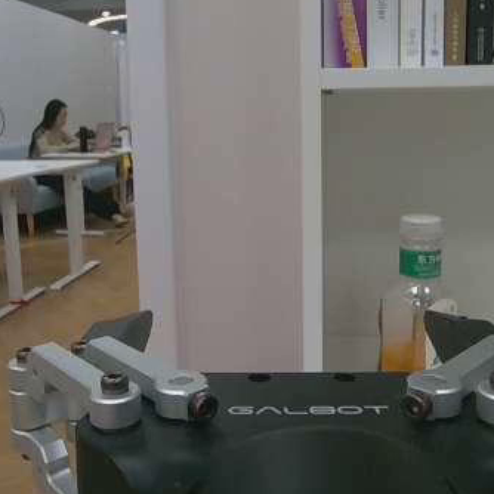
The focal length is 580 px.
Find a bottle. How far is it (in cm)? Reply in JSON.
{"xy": [403, 351], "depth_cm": 56.7}
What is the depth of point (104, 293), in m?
3.455
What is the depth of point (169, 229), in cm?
81.0
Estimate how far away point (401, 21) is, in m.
0.557
